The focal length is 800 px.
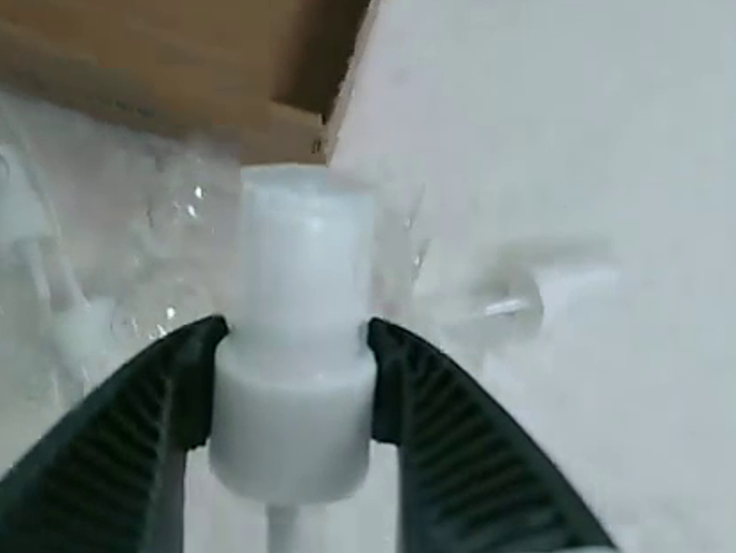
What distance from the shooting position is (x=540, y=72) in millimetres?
322

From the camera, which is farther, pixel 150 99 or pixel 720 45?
pixel 720 45

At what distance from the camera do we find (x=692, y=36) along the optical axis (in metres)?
0.325

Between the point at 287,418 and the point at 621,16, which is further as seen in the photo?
the point at 621,16

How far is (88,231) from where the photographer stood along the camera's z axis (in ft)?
1.001

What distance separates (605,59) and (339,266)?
0.243 m

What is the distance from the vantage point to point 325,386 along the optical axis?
0.389ft

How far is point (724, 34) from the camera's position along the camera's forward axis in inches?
12.81

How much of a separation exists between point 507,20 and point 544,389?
0.496 feet

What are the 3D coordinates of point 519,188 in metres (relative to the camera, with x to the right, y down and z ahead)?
(0.058, -0.034, 0.308)

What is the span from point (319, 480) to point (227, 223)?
192mm

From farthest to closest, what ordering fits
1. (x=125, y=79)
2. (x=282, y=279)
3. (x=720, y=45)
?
(x=720, y=45), (x=125, y=79), (x=282, y=279)

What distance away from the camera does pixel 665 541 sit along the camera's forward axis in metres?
0.271

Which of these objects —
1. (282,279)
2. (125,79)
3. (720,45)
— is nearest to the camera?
(282,279)

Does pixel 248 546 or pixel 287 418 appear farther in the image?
pixel 248 546

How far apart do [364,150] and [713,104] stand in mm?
138

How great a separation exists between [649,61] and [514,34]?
55mm

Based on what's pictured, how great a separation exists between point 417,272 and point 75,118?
0.150 meters

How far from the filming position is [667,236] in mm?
302

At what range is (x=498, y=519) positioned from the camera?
9.2 centimetres

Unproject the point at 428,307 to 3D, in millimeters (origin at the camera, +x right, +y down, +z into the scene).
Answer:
(22, 11, 294)

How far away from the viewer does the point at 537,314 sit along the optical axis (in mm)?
294

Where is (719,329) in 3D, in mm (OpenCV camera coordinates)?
(125, 18, 292)
